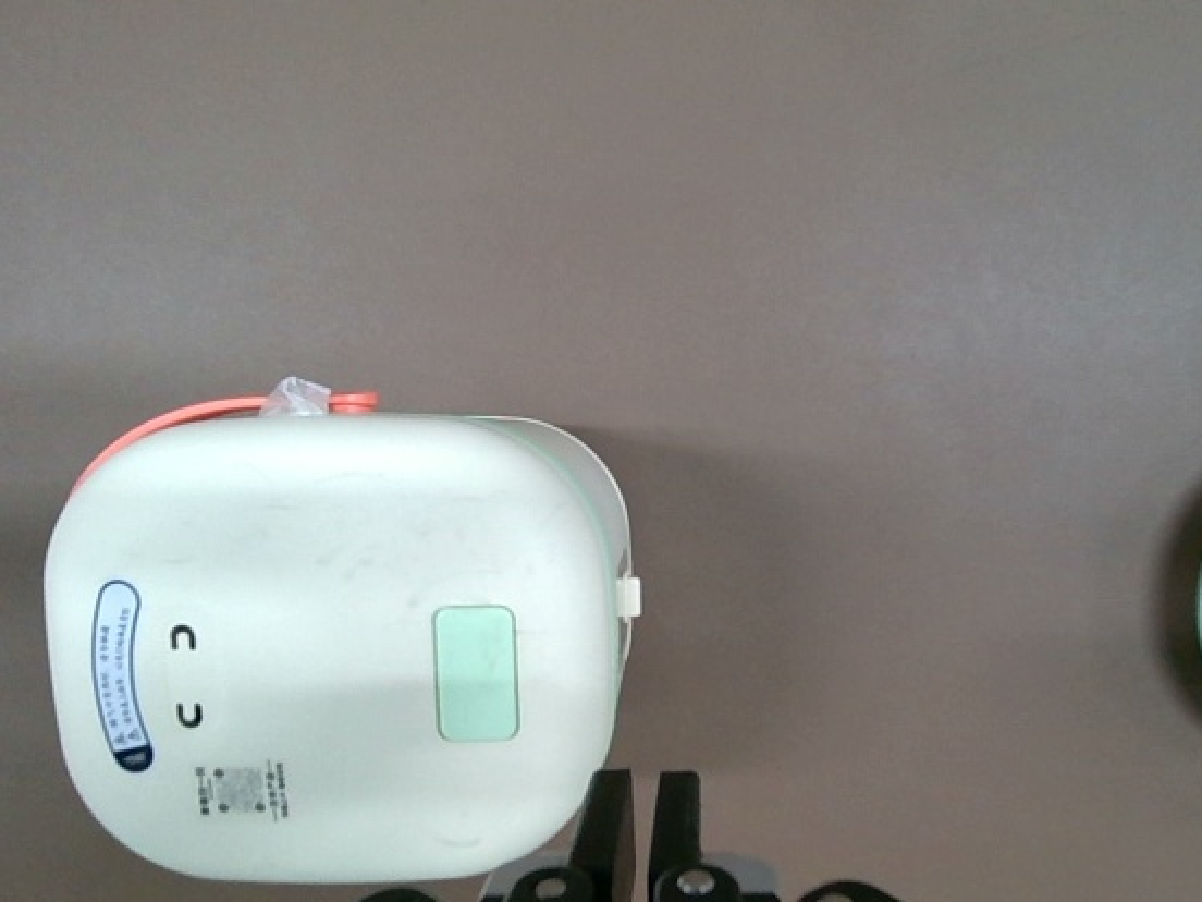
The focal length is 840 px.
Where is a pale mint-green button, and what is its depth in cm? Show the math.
Position in the image: (475, 637)
Edge pixels: (473, 605), (478, 738)
Apparent size = √((478 − 473)² + (738 − 605)²) = 133 px
Physical size ≈ 4.4 cm
Distance = focal length × physical size ÷ apparent size = 840 × 4.4 ÷ 133 = 27.8 cm
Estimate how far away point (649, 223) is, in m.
0.43
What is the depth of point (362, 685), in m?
0.27
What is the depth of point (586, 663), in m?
0.28
